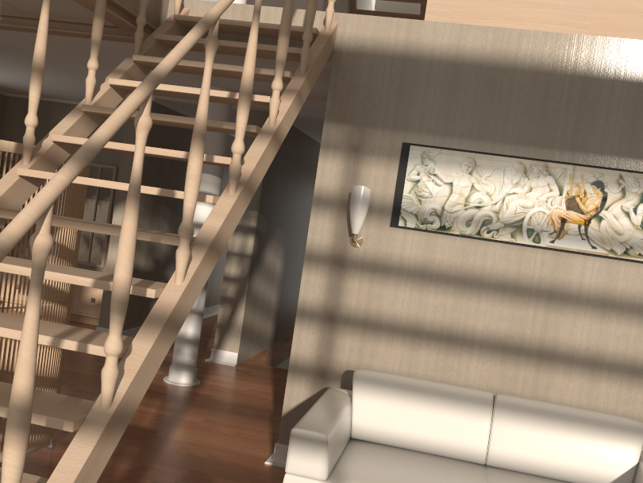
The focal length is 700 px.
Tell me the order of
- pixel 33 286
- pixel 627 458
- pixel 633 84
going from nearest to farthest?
1. pixel 33 286
2. pixel 627 458
3. pixel 633 84

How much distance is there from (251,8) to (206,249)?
2193 mm

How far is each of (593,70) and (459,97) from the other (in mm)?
734

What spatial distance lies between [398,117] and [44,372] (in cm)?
238

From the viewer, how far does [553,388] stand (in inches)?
154

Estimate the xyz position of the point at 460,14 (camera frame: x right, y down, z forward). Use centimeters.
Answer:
(82, -135, 419)

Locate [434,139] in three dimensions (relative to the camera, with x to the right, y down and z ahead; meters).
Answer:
(0.65, -0.58, 4.03)

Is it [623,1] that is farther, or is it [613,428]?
[623,1]

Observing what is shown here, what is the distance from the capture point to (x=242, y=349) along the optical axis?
6757 millimetres

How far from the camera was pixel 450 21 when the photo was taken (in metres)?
4.20

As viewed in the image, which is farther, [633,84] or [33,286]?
[633,84]

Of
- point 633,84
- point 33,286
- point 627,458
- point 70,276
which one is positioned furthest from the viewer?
point 633,84

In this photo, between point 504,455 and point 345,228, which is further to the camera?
point 345,228

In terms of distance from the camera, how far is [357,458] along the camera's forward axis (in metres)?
3.32

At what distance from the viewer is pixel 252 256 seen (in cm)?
661

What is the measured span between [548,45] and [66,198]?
2722 millimetres

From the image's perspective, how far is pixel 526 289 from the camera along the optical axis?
3.94m

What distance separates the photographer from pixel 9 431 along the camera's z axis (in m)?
1.60

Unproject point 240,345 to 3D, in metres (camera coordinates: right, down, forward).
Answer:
(-0.77, 0.99, 6.66)

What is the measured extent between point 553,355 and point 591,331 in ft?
0.80

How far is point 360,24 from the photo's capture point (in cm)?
411

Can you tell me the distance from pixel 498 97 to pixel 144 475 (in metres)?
2.84

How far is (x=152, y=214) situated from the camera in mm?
7168
